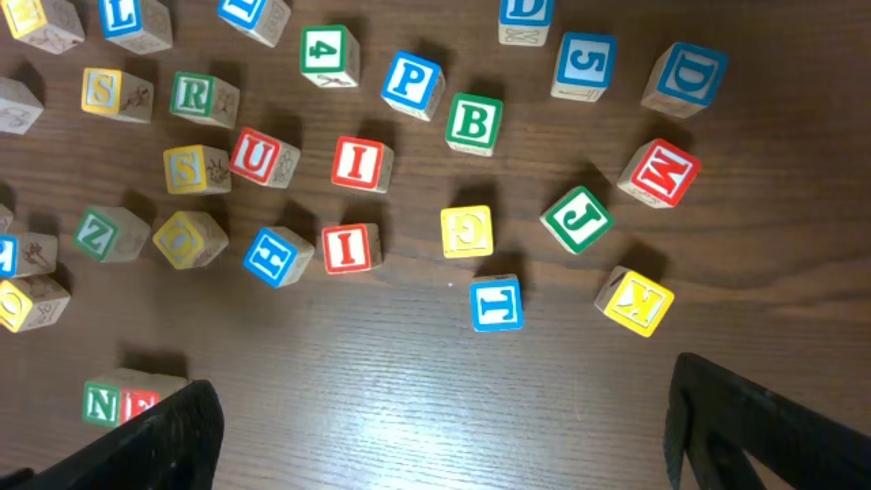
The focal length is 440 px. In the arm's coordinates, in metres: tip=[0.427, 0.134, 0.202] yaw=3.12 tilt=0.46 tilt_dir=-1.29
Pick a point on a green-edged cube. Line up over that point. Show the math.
Green-edged cube: pixel (579, 219)
Where the gripper would land: (475, 302)
Offset right in the picture ≈ 0.061 m
Offset up in the picture ≈ 0.050 m
Picture right, in the arm's axes = (cos(yaw), sin(yaw)) = (cos(3.12), sin(3.12)) = (-1.000, 0.022)
Picture up, in the arm's axes = (-sin(yaw), cos(yaw)) = (-0.022, -1.000)
Move = offset right · picture right + offset up · picture up = 0.061 · (-1.000, 0.022) + 0.050 · (-0.022, -1.000) = (-0.062, -0.049) m
New position = tip + move = (0.427, 0.134) + (-0.062, -0.049) = (0.365, 0.085) m
Length of the move = √((-0.062)² + (-0.049)²) = 0.079 m
Lined up before moving (within 0.02 m)? 0.079 ≥ 0.02, so no
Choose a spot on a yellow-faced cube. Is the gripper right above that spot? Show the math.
Yellow-faced cube: pixel (467, 223)
Where the gripper would land: (475, 302)
Offset right in the picture ≈ -0.005 m
Offset up in the picture ≈ 0.048 m
Picture right, in the arm's axes = (cos(yaw), sin(yaw)) = (cos(3.12), sin(3.12)) = (-1.000, 0.022)
Picture up, in the arm's axes = (-sin(yaw), cos(yaw)) = (-0.022, -1.000)
Move = offset right · picture right + offset up · picture up = -0.005 · (-1.000, 0.022) + 0.048 · (-0.022, -1.000) = (0.004, -0.048) m
New position = tip + move = (0.427, 0.134) + (0.004, -0.048) = (0.431, 0.086) m
Length of the move = √(0.004² + (-0.048)²) = 0.048 m
Lined up (within 0.02 m)? 0.048 ≥ 0.02, so no
